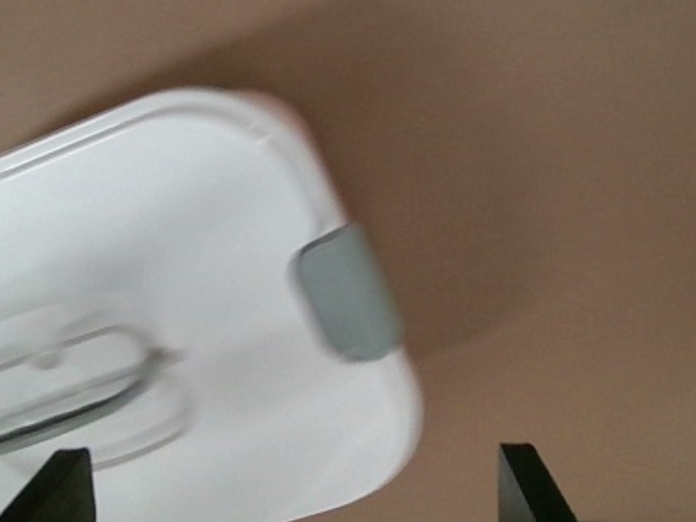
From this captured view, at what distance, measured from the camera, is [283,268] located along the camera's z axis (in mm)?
330

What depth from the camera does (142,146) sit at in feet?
0.993

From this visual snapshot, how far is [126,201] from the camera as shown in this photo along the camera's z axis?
1.036ft

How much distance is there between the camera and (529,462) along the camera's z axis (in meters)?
0.140

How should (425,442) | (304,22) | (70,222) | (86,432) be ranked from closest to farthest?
(70,222), (86,432), (304,22), (425,442)

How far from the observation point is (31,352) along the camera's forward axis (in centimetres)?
35.5

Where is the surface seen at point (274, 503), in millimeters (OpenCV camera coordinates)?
(-41, 134, 392)

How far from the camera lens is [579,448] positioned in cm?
54.5

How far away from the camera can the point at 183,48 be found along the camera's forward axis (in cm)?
42.9

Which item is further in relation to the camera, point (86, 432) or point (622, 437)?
point (622, 437)

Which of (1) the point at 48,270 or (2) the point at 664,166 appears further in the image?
(2) the point at 664,166

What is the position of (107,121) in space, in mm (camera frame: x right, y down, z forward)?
(-107, -62, 299)

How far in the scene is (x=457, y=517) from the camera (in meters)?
0.583

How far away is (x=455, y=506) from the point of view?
1.898 ft

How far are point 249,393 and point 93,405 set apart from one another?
0.083 meters

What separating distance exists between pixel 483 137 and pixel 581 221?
90 millimetres

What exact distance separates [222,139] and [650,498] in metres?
0.462

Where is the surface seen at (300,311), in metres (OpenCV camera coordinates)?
(-0.023, 0.024, 0.339)

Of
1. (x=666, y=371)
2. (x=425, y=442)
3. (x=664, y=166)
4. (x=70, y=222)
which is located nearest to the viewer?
(x=70, y=222)

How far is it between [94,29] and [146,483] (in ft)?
0.912

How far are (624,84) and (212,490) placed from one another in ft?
1.134

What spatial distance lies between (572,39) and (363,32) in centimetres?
12.9

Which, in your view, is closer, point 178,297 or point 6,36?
point 178,297
